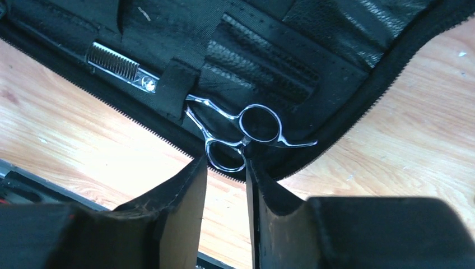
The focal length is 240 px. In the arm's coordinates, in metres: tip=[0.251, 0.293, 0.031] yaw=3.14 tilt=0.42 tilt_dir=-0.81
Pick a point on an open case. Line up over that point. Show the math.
Open case: at (335, 33)
Going straight down, the gripper lands at: (228, 156)
Gap right in the image ≈ 0.051 m
Gap up in the image ≈ 0.075 m
Image right, in the arm's axes = (cos(yaw), sin(yaw)) = (cos(3.14), sin(3.14)) = (-1.000, 0.002)
Image up, in the arm's axes = (-sin(yaw), cos(yaw)) = (-0.002, -1.000)
Move = gap right · image right + gap up · image up = 0.051 · (-1.000, 0.002) + 0.075 · (-0.002, -1.000) = (-0.051, -0.075) m
Goal = tip + move = (0.251, 0.293) + (-0.051, -0.075) = (0.200, 0.218) m
Length of the move = √((-0.051)² + (-0.075)²) = 0.091 m
Lined up already (within 0.02 m)? 0.091 ≥ 0.02, so no
